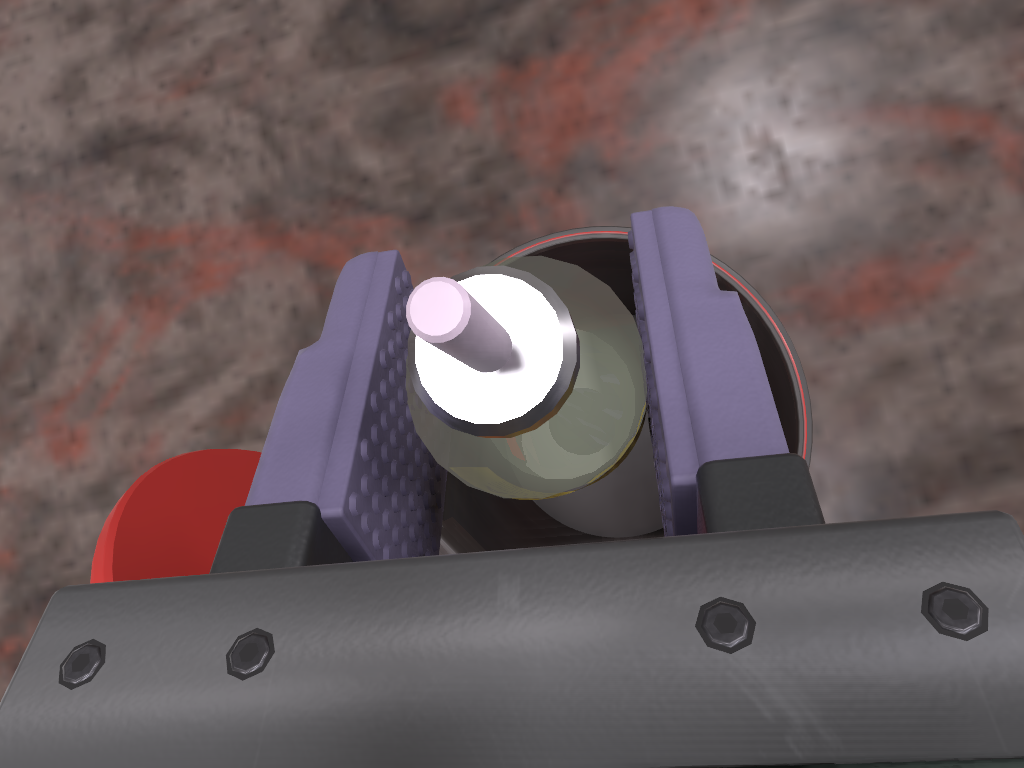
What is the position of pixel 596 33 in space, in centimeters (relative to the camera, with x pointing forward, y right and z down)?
(80.4, 9.5, -39.3)

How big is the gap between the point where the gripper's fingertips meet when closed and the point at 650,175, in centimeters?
70.5

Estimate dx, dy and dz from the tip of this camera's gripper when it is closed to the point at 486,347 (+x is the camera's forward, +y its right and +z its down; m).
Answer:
(-0.057, -0.006, 0.009)

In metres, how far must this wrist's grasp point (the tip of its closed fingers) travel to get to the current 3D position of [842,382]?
0.698

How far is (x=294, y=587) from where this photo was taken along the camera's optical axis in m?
0.071

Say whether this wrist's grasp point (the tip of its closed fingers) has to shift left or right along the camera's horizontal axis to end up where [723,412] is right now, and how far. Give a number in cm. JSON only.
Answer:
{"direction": "right", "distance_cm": 2.1}

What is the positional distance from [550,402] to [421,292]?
2.6 centimetres

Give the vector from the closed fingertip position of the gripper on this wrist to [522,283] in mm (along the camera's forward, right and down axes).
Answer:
(-45, -2, 1)

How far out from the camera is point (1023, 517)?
0.707 meters

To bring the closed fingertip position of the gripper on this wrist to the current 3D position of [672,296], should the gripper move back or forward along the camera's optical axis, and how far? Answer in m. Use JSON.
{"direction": "back", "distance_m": 0.033}

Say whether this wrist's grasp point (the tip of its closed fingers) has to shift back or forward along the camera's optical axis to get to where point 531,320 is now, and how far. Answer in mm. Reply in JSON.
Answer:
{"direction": "back", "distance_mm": 46}

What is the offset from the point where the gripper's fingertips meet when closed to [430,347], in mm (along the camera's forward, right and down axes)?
(-44, -13, 8)

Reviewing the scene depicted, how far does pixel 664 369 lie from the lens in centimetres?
9.0

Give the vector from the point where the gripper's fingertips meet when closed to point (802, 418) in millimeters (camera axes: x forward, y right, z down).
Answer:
(287, 166, 33)

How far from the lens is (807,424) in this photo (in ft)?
1.369

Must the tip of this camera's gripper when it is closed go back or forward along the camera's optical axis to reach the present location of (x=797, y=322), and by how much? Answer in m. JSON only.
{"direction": "forward", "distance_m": 0.621}

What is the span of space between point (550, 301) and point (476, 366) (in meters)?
0.013

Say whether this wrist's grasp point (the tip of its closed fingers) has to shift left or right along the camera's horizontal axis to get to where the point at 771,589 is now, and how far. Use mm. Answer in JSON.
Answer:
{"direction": "right", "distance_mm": 19}

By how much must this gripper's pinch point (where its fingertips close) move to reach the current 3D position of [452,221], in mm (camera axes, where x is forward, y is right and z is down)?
(690, -72, -173)
